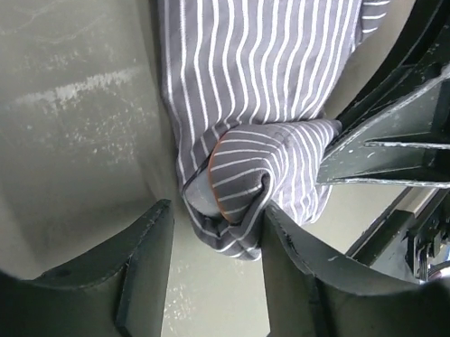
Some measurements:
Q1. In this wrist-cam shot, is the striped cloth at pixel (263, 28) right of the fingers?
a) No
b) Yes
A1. b

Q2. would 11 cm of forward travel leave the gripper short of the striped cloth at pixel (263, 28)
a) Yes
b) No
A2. b

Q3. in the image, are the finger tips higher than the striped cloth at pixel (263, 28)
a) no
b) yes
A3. a

